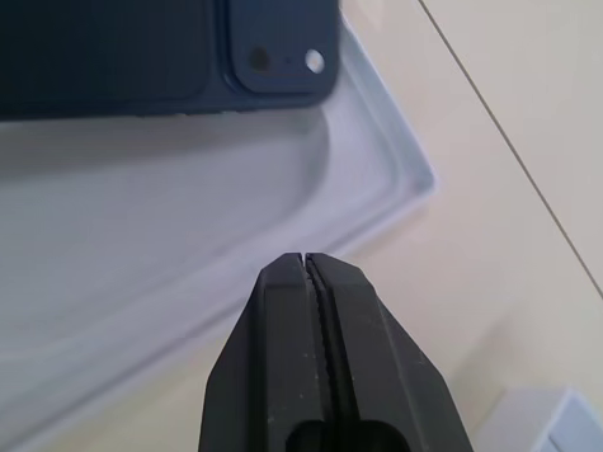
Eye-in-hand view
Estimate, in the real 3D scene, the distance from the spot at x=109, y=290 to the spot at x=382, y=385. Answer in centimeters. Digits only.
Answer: 9.1
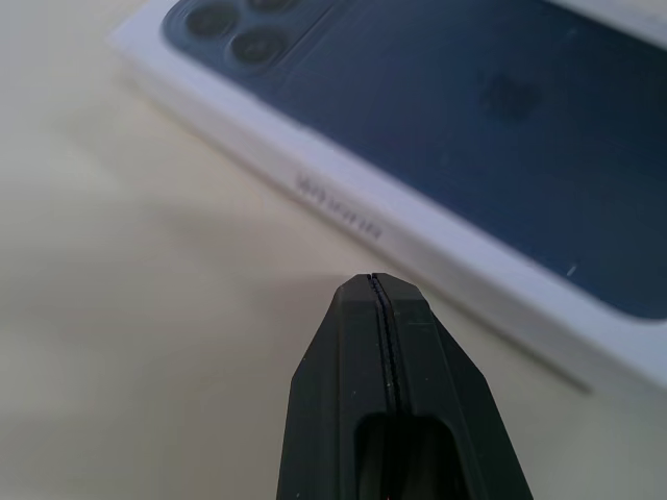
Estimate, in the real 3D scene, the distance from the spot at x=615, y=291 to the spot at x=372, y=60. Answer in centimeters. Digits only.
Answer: 7.9
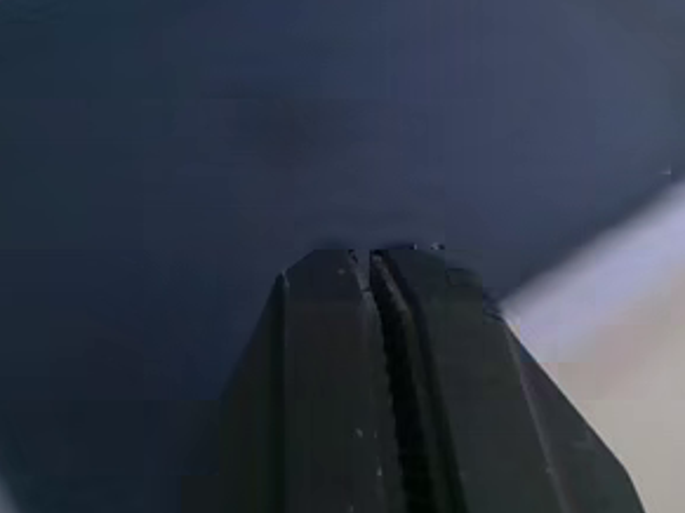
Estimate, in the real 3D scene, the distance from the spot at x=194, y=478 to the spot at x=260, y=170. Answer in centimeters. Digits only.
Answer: 4.7
